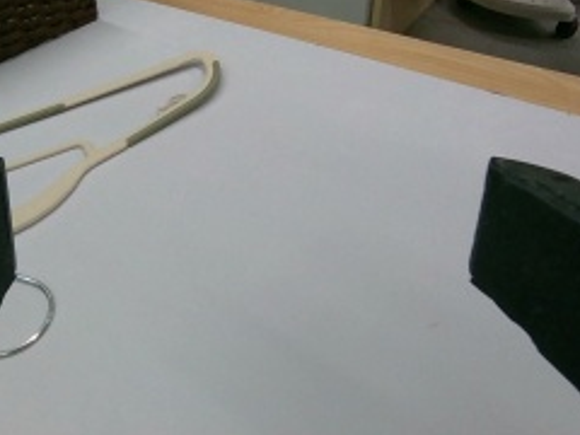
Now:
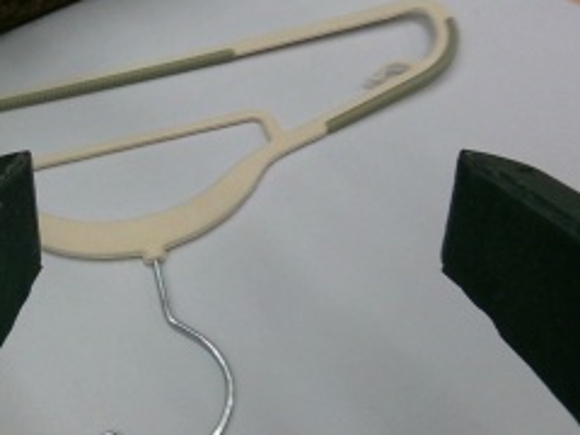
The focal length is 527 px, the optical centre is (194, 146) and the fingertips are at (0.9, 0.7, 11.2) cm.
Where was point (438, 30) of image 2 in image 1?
[208, 69]
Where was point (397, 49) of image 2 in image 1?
[181, 86]
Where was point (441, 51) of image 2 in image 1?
[207, 83]
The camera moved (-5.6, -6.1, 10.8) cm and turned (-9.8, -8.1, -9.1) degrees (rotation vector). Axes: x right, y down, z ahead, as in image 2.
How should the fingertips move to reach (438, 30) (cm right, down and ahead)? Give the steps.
In image 1: (208, 69)
Lens distortion: small
With the camera's turn undone = (208, 69) rotated by (9.8, 8.1, 9.1) degrees = (306, -19)
Parallax in x = 306 − 438 = -132 px
Pixels from centre = 306 − 194 = 112 px
Depth = (focal length × move right − pixels from centre × move ahead) ÷ parallax = (527 × (-5.6) − 112 × 10.8) ÷ (-132) = (-2951.2 − 1209.6) ÷ (-132) = -4160.8 ÷ (-132) = 31.5 cm
Right of the camera = (x − centre x) × depth ÷ focal length = (438 − 194) × 31.5 ÷ 527 = 14.6 cm
Down from the camera = (y − centre y) × depth ÷ focal length = (30 − 146) × 31.5 ÷ 527 = -6.9 cm
From the fingertips = (right, down, depth) − fingertips = (14.6, -6.9, 31.5) − (0.9, 0.7, 11.2) = (13.7, -7.6, 20.3) cm
Between the fingers? no
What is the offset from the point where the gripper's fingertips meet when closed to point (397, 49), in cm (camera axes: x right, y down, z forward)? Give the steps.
In image 1: (181, 86)
Lens distortion: small
With the camera's turn undone = (181, 86) rotated by (9.8, 8.1, 9.1) degrees = (274, -4)
Parallax in x = 274 − 397 = -123 px
Pixels from centre = 274 − 194 = 80 px
Depth = (focal length × move right − pixels from centre × move ahead) ÷ parallax = (527 × (-5.6) − 80 × 10.8) ÷ (-123) = (-2951.2 − 864) ÷ (-123) = -3815.2 ÷ (-123) = 31.0 cm
Right of the camera = (x − centre x) × depth ÷ focal length = (397 − 194) × 31.0 ÷ 527 = 11.9 cm
Down from the camera = (y − centre y) × depth ÷ focal length = (49 − 146) × 31.0 ÷ 527 = -5.7 cm
From the fingertips = (right, down, depth) − fingertips = (11.9, -5.7, 31.0) − (0.9, 0.7, 11.2) = (11.0, -6.4, 19.8) cm
Between the fingers? no
